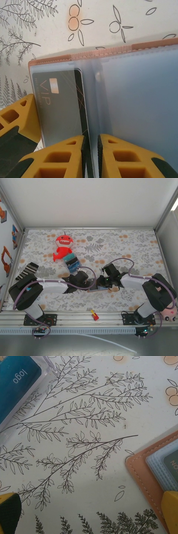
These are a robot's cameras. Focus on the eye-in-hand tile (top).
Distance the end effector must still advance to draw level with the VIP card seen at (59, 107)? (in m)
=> Close to 0.017 m.
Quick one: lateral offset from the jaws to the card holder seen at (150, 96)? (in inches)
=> About 1.1 in to the right.
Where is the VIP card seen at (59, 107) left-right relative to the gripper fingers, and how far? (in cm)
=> My estimate is 2.3 cm to the left.
